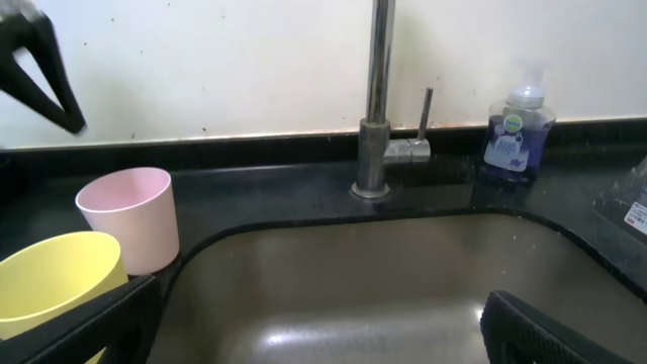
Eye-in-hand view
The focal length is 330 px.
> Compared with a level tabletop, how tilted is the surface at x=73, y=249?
69 deg
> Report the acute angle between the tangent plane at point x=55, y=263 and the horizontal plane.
70 deg
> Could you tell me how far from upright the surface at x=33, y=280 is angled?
20 deg
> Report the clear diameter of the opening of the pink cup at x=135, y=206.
0.066 meters
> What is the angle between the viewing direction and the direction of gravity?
60 deg
